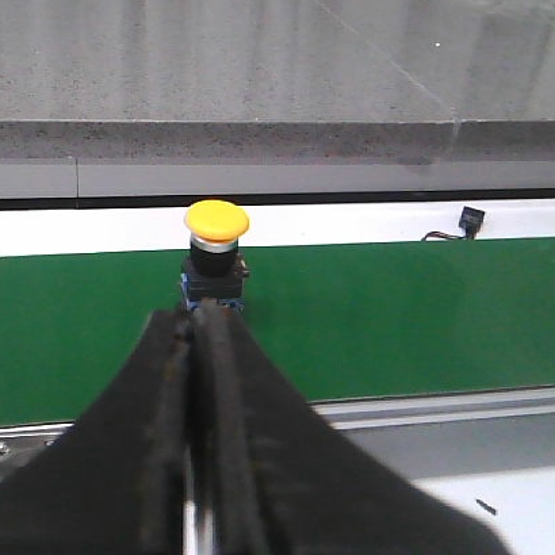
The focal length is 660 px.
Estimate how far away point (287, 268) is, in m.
0.470
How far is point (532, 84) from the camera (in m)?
0.771
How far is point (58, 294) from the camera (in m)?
0.432
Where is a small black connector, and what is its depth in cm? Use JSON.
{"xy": [471, 217], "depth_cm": 66.8}
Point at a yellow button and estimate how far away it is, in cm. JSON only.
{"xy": [213, 219], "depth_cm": 38.2}
